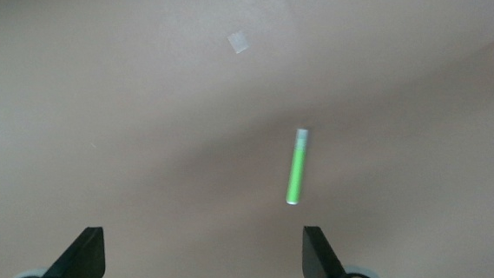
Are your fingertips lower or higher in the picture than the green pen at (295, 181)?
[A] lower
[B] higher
A
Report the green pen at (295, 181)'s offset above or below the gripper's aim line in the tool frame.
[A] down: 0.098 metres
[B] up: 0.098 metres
A
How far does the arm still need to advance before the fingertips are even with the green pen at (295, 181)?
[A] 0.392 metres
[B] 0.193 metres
A
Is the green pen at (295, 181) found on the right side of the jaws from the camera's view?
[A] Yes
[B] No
A
